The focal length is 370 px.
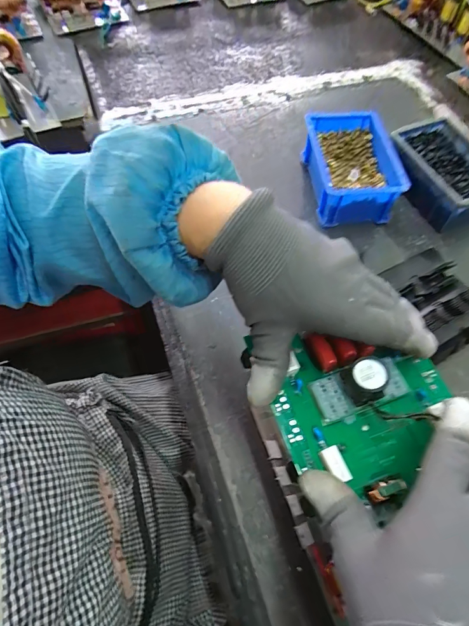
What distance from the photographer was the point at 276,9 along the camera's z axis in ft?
2.60

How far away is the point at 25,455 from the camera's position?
200 millimetres

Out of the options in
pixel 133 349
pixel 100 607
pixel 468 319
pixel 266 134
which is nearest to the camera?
pixel 100 607

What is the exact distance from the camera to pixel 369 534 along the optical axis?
0.17 m

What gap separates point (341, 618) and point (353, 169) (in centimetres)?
49.2

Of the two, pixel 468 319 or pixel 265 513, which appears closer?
pixel 265 513

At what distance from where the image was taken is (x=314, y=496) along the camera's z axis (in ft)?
0.66

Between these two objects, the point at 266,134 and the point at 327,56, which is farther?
the point at 327,56

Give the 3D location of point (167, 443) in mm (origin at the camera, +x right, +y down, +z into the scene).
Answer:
(-85, 169, 464)

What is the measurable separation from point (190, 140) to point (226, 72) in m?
0.52

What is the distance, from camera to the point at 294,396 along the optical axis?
9.82 inches

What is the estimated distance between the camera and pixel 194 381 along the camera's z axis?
1.181 ft

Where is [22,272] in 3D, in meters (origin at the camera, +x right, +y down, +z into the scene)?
(-0.151, -0.026, 0.281)

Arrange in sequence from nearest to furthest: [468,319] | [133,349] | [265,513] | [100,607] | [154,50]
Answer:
[100,607] < [265,513] < [468,319] < [154,50] < [133,349]

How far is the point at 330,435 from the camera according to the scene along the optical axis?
0.24 metres

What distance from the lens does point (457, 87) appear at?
66.7 cm

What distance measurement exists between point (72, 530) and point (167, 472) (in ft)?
0.73

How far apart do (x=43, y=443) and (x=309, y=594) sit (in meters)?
0.23

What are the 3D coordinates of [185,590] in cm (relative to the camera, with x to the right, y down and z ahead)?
(-5.1, 29.2, 36.1)

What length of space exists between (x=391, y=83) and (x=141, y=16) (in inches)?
18.86

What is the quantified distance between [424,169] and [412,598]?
479 millimetres

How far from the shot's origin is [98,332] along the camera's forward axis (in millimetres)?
1228

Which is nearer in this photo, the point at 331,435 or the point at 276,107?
the point at 331,435
